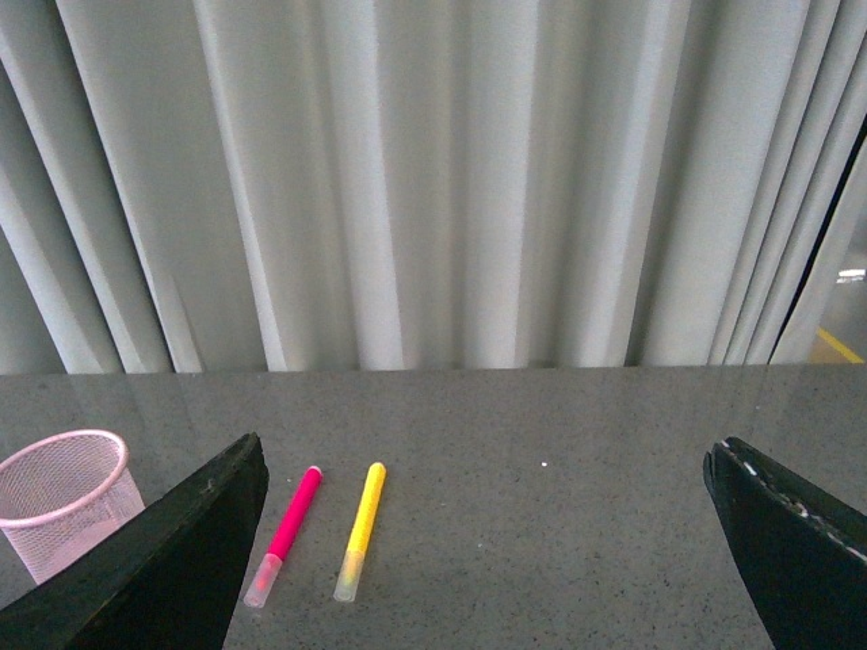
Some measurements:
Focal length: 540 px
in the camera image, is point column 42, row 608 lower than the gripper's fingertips yes
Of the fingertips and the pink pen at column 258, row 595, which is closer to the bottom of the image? the pink pen at column 258, row 595
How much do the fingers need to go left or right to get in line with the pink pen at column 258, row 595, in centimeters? left 13.6 centimeters
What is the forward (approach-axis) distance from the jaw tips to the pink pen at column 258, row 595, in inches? 6.4 inches
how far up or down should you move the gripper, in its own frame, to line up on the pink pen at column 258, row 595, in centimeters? down 29.0 centimeters
